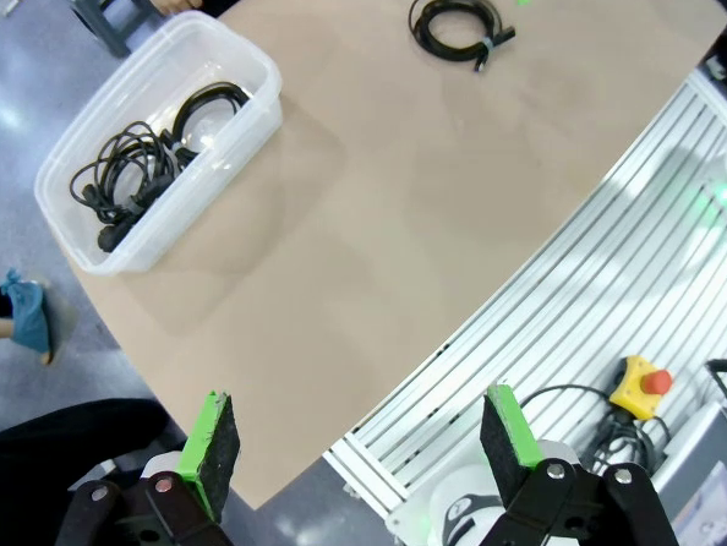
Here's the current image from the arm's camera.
Q1. Looking at this photo, what's the depth of pixel [41, 348]? Use millimeters. Digits only.
A1. 1461

Q2. Looking at this photo, what's the depth of pixel [486, 147]? Use millimeters. Digits only.
A2. 547

Q3. Looking at this photo, what's the depth of pixel [402, 186]? Use millimeters. Digits only.
A3. 549

Q4. Looking at this photo, what's the depth of pixel [34, 396]? Use millimeters. Digits only.
A4. 1503

Q5. Looking at this photo, what's the depth of pixel [152, 9]? Use millimeters. Digits only.
A5. 1630

Q6. Looking at this photo, what's the depth of pixel [275, 269]? Use millimeters. Digits only.
A6. 548

